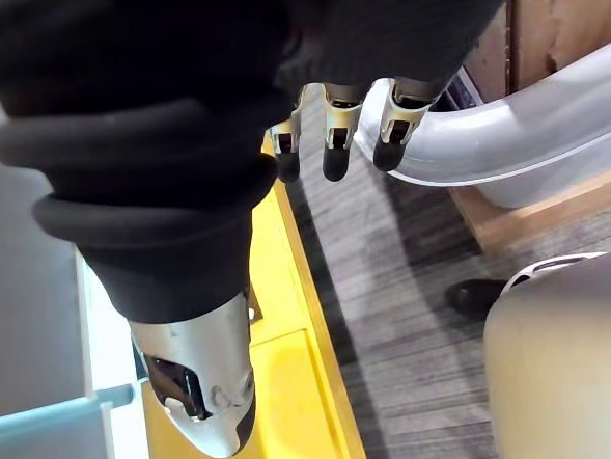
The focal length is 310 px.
What's the distance from my viewpoint to the spot at pixel (349, 50)? [centimeters] A rough figure will do. Leave out the unit.

7

What's the distance from my viewpoint to the spot at pixel (223, 325)? [centimeters] A rough figure will do. Leave out the unit.

7

What's the distance from my viewpoint to the spot at pixel (302, 296)? [centimeters] A rough figure will do. Leave out the unit.

50

What's the distance from my viewpoint to the spot at pixel (249, 237)? [centimeters] A rough figure will do. Leave out the unit.

7

What's the distance from my viewpoint to the spot at pixel (567, 116)? [centimeters] A rough figure will do. Leave out the unit.

16

